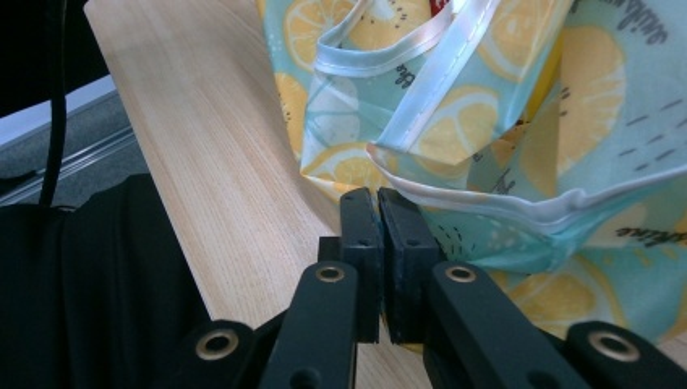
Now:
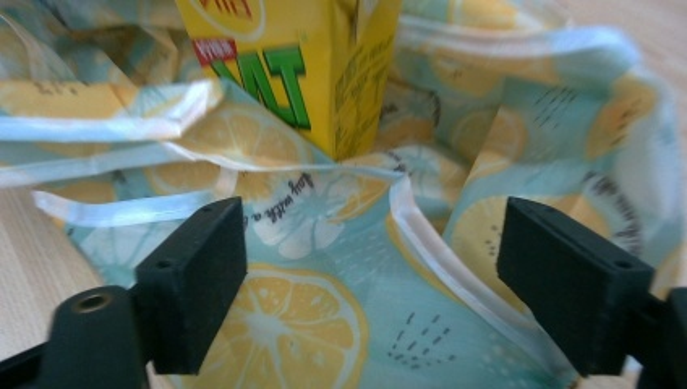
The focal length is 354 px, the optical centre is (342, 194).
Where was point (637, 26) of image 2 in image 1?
out of view
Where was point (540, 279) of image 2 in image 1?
on the gripper
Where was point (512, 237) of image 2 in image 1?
on the gripper
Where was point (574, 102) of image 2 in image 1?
out of view
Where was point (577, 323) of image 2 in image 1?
on the gripper
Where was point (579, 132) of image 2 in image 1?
out of view
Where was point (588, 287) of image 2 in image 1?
on the gripper
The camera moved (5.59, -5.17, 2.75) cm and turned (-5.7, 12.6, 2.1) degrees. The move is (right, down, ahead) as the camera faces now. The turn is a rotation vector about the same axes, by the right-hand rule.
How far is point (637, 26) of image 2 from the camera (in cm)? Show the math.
Match in image 1: out of view, so can't triangulate
Estimated depth ≈ 24.4 cm
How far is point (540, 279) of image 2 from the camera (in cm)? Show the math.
Match in image 1: it moves with the camera, so can't triangulate
Estimated depth ≈ 8.1 cm
